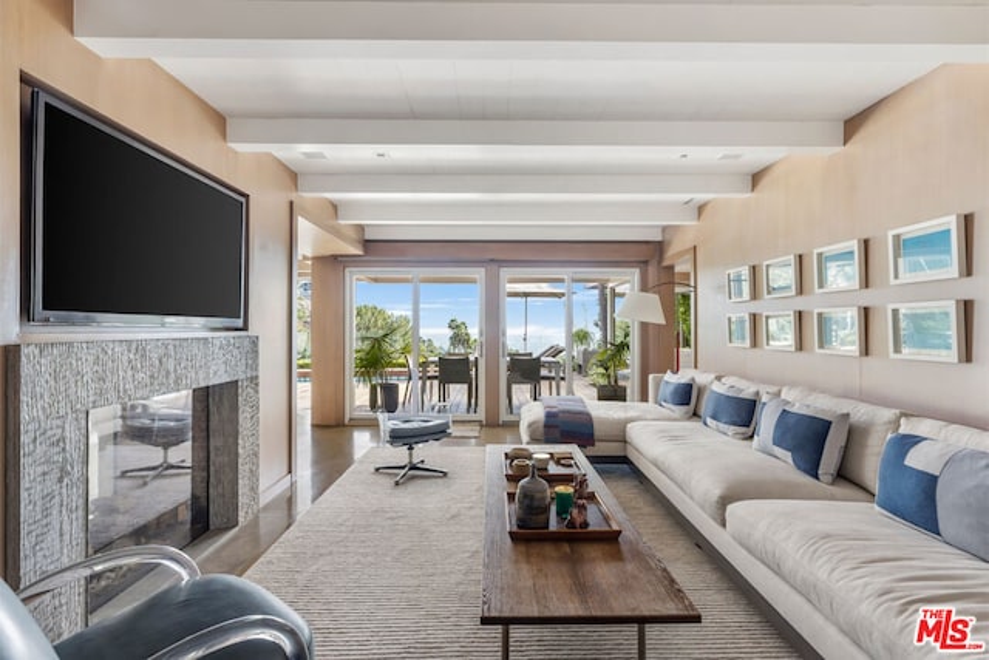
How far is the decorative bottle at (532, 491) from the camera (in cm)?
215.2
